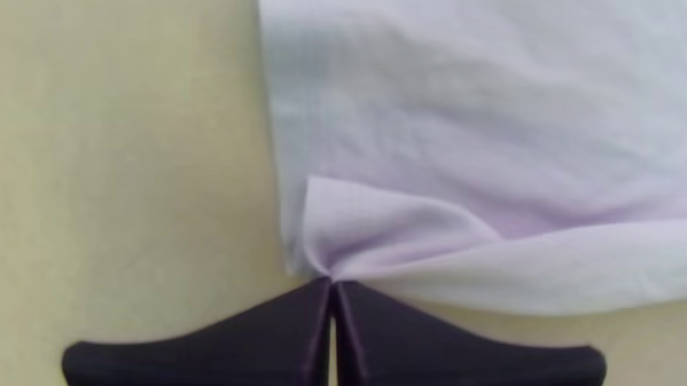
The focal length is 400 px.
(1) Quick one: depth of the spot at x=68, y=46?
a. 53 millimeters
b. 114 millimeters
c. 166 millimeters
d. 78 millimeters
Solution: b.
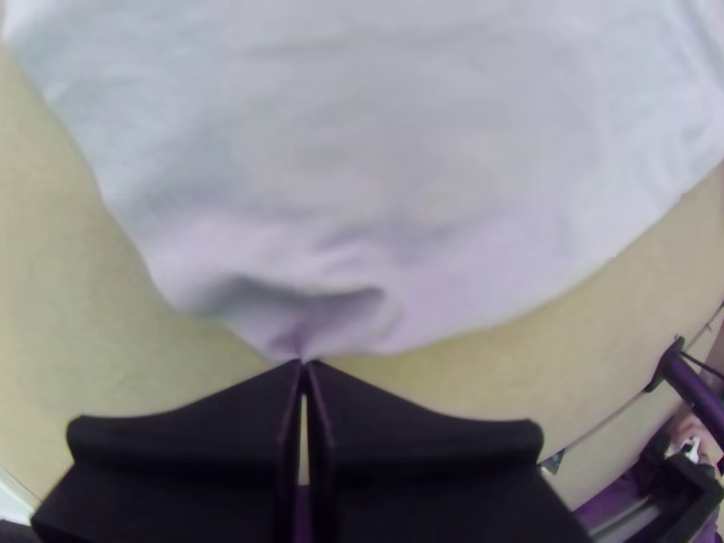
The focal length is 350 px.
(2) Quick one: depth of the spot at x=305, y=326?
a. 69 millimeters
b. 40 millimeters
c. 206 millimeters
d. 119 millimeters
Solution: d.
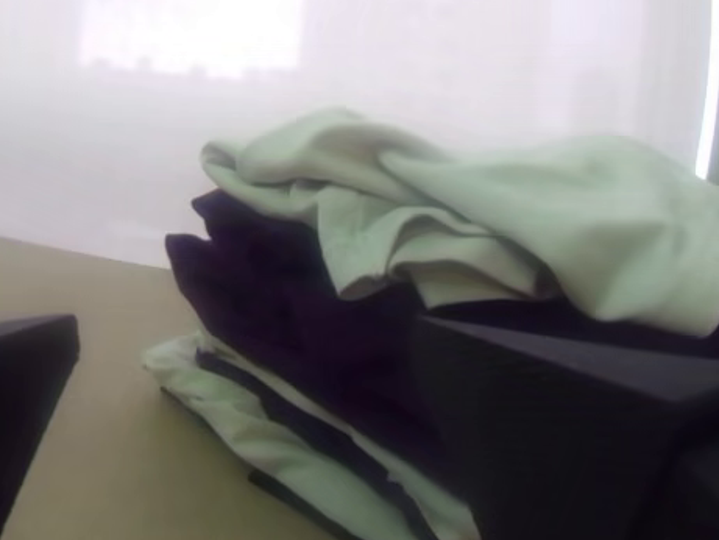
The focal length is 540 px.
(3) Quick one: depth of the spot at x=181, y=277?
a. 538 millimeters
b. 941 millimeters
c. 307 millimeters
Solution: c.
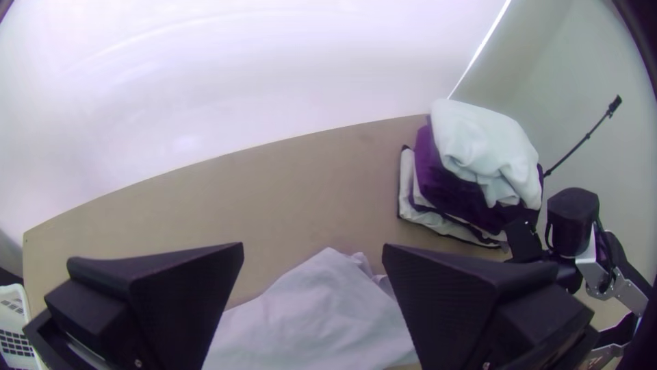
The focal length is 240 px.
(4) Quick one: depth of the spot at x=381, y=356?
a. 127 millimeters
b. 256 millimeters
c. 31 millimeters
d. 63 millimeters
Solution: b.
